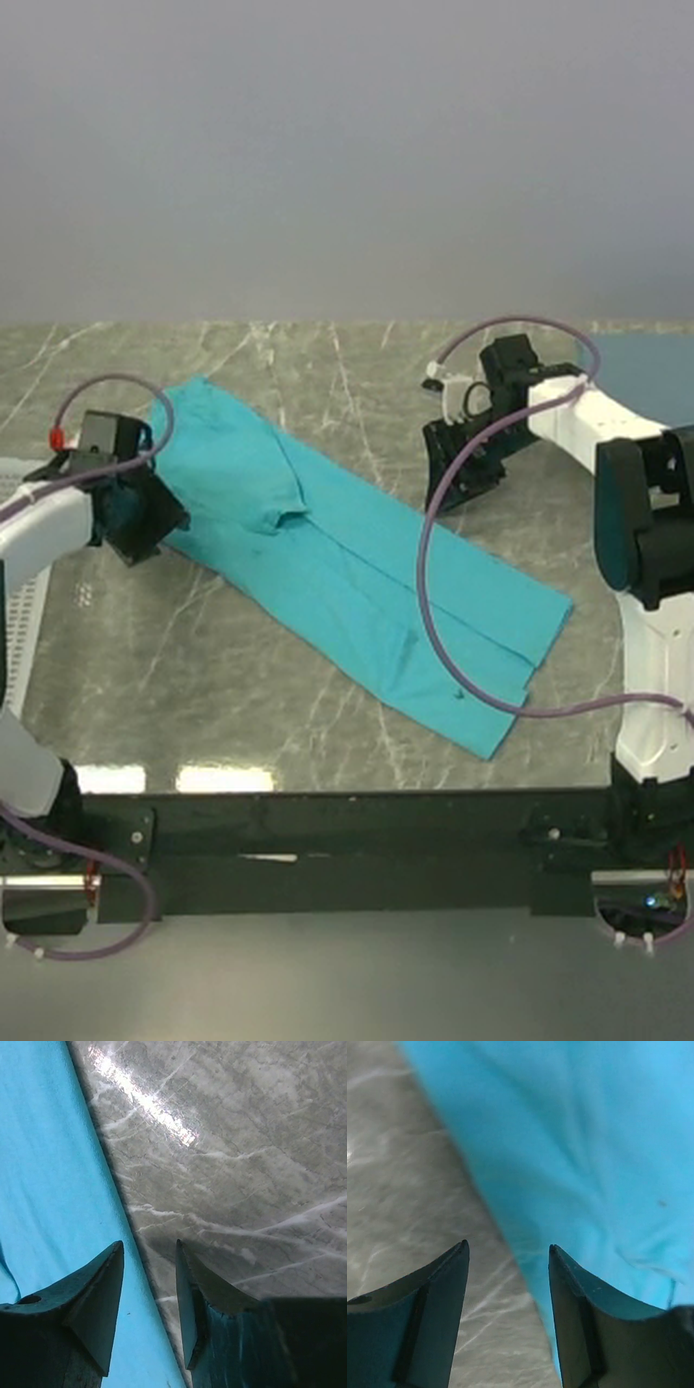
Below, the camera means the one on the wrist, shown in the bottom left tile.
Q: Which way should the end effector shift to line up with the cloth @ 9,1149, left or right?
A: That's left.
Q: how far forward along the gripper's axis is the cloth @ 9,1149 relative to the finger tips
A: Approximately 6.5 centimetres.
